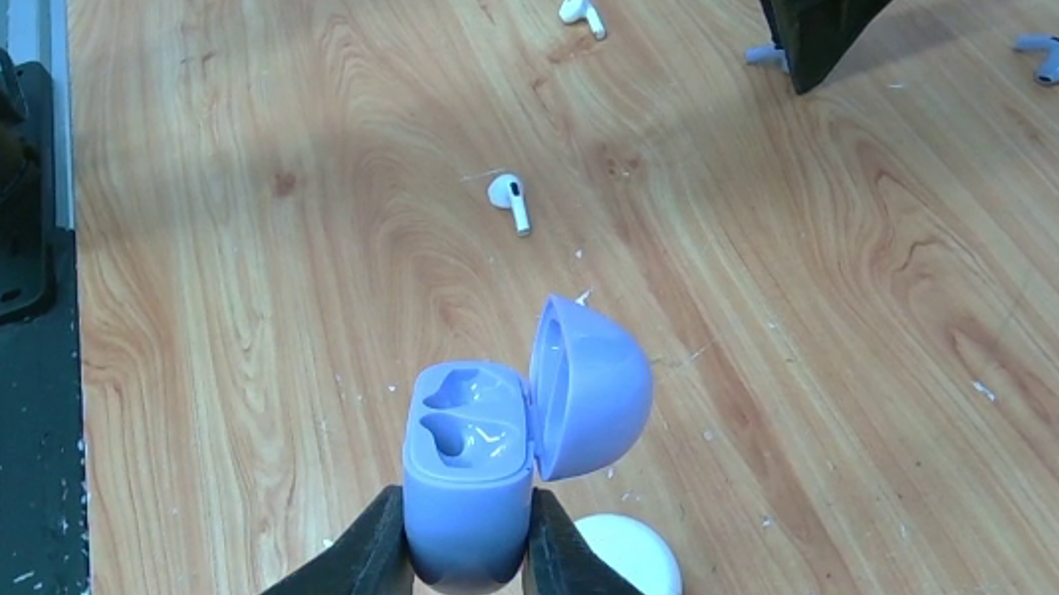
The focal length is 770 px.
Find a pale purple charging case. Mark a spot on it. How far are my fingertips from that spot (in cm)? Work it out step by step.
Where the fingertips would meet: pixel (470, 509), depth ≈ 14.9 cm
Pale purple charging case: pixel (480, 431), depth ≈ 12.6 cm
Forward = object depth - fingertip depth = 12.6 - 14.9 = -2.3 cm
Right of the fingertips ≈ 0.3 cm
Down from the fingertips ≈ -1.6 cm
Straight-line distance = √(forward² + right² + down²) = √((-2.3)² + 0.3² + (-1.6)²) = 2.8 cm
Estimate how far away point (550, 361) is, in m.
0.129
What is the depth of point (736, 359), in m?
0.309
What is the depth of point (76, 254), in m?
0.400
